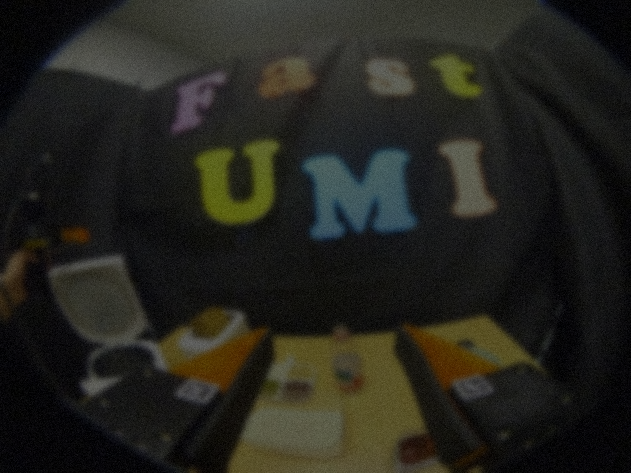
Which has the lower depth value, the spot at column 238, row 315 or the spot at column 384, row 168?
The spot at column 238, row 315
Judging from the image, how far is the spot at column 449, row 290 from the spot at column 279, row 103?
97.4 cm
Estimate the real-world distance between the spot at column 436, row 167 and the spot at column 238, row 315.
79.5 cm
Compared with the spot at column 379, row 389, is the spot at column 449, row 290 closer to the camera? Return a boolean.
False
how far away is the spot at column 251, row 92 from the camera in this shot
75.4 cm
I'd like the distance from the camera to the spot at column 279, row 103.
74.6 cm
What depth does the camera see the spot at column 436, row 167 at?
69.0 cm
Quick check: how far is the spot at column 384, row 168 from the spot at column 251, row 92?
62.6 cm
